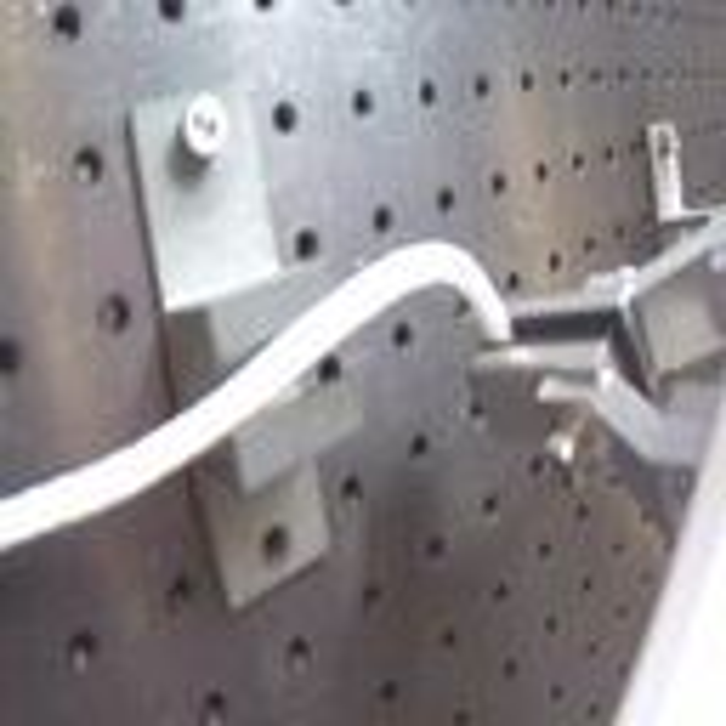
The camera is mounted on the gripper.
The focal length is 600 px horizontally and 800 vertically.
shallower of the surface at (672, 224) and the surface at (178, 388): The surface at (178, 388)
the surface at (672, 224) to the surface at (439, 513) straight line: 16.6 cm
camera range gap the surface at (666, 87) over the surface at (53, 587): 16.1 cm
depth excess of the surface at (462, 626) over the surface at (25, 65): 7.9 cm
